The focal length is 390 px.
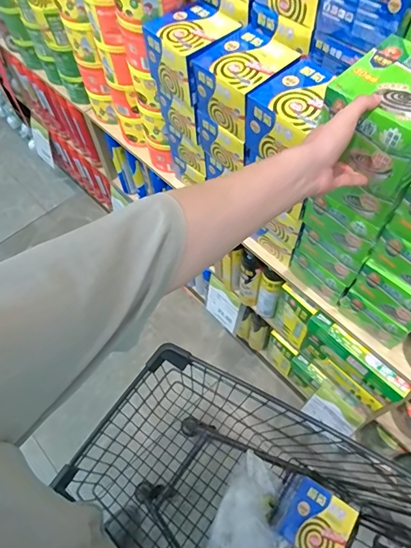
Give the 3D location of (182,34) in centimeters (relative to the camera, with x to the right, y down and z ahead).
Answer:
(-4.3, -43.6, 71.7)

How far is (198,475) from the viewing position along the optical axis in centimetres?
99.9

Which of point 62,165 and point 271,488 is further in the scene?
point 62,165

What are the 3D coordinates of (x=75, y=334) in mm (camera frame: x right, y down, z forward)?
(-93, 43, 280)

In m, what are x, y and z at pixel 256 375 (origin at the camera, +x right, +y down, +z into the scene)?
(0.223, 0.438, 1.690)

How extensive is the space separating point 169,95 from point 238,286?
0.622m

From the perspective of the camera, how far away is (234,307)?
1345 mm

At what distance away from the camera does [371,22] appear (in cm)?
57.4

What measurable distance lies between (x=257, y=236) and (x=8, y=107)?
190.2 cm

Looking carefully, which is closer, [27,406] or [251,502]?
[27,406]

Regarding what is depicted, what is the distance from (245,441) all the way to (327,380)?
1.038 ft

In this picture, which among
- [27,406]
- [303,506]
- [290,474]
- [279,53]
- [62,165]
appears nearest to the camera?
[27,406]

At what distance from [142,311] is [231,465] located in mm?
820

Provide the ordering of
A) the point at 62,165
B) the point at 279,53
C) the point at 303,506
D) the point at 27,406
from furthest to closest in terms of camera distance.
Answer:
the point at 62,165 > the point at 303,506 > the point at 279,53 > the point at 27,406

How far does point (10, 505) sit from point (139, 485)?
764 mm

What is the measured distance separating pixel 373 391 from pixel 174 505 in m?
0.569

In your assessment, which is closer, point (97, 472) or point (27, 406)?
point (27, 406)

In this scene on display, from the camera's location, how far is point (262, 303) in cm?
118.4

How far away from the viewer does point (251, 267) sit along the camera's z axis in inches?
42.01

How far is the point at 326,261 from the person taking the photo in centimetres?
79.0

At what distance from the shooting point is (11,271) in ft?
0.884

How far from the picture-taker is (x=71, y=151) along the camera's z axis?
5.833 ft

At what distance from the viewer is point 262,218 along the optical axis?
1.350ft
